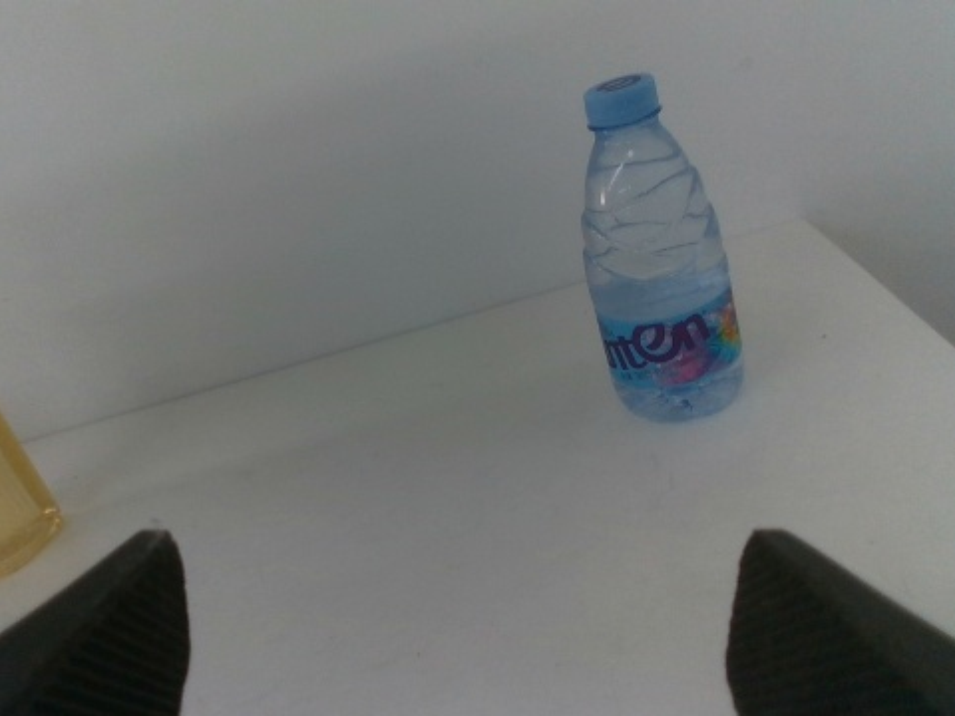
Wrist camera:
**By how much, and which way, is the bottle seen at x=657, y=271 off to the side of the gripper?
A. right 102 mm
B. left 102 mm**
A

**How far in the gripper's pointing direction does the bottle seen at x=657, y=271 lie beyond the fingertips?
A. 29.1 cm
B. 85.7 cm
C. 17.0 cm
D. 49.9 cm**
A

